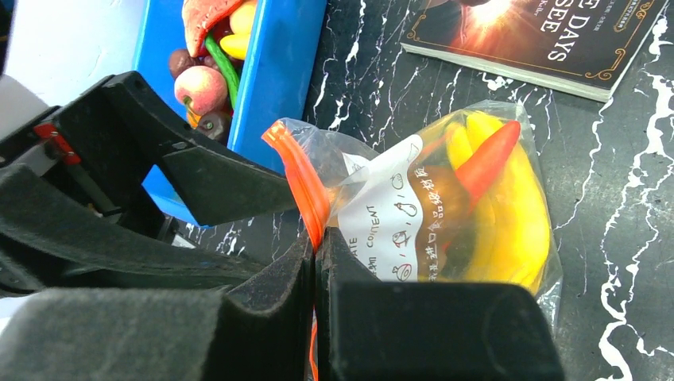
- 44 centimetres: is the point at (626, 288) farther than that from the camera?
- no
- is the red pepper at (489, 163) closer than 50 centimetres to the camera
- yes
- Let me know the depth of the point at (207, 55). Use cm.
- 54.8 centimetres
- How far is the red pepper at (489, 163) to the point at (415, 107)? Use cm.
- 16.7 centimetres
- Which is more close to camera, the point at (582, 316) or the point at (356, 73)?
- the point at (582, 316)
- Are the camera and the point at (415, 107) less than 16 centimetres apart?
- no
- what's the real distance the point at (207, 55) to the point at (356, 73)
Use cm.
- 26.4 centimetres
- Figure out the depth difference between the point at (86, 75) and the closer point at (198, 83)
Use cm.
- 11.1 centimetres
